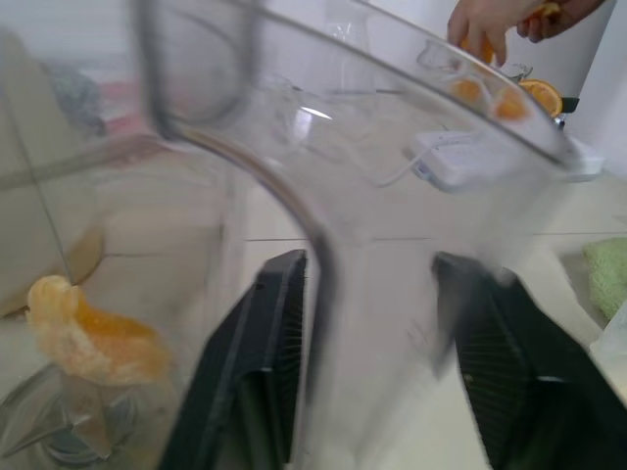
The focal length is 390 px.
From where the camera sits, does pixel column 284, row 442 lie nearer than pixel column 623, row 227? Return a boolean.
true
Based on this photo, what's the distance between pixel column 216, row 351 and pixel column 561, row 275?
about 11.0 in
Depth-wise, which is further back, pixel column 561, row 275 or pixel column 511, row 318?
pixel column 561, row 275
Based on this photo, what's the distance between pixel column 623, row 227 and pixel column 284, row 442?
about 14.2 in
